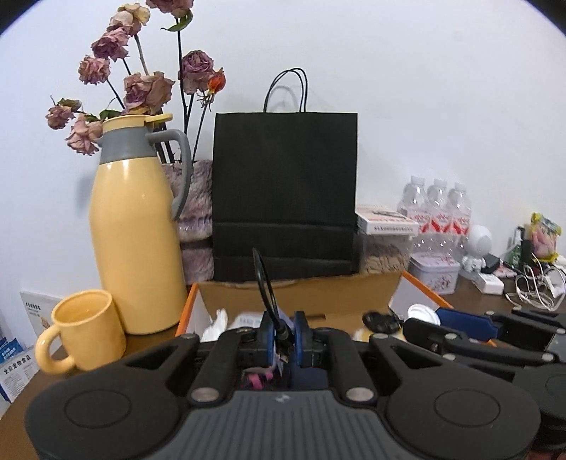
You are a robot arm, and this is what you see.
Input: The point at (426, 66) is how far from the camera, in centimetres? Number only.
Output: 43.1
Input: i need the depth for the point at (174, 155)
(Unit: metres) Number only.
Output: 0.433
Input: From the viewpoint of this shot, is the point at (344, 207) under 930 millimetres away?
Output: yes
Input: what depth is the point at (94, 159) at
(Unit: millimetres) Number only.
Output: 522
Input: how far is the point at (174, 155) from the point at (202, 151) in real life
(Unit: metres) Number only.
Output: 0.098
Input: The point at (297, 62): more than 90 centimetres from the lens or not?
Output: no
